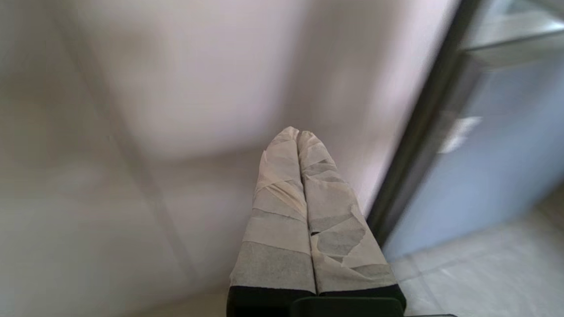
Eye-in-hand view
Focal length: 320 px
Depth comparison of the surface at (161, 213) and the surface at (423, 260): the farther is the surface at (423, 260).
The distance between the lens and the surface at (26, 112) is 38.6 cm.
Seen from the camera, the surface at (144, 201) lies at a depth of 58.8 cm.
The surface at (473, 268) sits 113.3 cm from the camera.
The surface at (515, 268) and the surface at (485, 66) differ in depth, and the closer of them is the surface at (485, 66).
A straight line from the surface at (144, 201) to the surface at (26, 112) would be 25.2 cm long.
